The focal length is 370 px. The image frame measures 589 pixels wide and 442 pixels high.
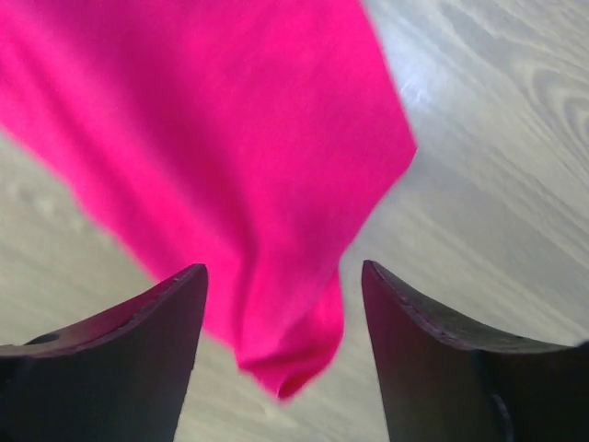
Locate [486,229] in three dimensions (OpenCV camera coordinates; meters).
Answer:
(0.112, 0.004, 0.213)

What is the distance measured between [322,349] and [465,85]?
0.181 meters

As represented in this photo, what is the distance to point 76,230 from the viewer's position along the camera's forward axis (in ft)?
0.753

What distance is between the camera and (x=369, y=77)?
0.181m

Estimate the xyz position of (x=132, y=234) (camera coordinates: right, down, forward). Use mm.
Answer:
(-102, 7, 224)

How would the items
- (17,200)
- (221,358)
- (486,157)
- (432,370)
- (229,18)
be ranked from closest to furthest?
(432,370), (229,18), (486,157), (17,200), (221,358)

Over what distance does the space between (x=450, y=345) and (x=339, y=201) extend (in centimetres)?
14.7

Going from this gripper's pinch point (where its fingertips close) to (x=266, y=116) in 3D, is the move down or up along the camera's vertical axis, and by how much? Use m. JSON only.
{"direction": "up", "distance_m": 0.076}

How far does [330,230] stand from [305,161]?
44mm

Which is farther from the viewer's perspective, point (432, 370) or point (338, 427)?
point (338, 427)

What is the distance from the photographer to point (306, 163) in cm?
20.1

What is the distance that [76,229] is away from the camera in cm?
22.9

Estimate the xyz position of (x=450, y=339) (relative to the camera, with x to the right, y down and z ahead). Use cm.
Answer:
(3.1, 2.3, 7.2)

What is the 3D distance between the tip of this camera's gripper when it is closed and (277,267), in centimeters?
7.7

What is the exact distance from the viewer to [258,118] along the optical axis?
0.635 ft

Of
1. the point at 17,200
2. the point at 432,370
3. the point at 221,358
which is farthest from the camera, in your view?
the point at 221,358

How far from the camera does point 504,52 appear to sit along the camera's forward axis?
0.567 ft

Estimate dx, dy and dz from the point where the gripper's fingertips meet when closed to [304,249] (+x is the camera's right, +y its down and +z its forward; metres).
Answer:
(0.010, -0.004, 0.072)

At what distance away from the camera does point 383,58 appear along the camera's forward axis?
177 mm

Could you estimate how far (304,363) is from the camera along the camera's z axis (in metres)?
0.248

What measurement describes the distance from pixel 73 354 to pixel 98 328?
23mm

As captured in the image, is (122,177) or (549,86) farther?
(122,177)

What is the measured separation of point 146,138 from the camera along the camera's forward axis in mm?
200

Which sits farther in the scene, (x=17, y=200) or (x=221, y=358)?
(x=221, y=358)

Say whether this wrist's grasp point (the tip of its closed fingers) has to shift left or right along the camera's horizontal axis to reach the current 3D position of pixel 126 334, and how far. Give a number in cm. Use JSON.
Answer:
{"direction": "left", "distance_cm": 3.2}

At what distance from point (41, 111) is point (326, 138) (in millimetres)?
156

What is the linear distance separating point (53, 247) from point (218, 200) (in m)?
0.120
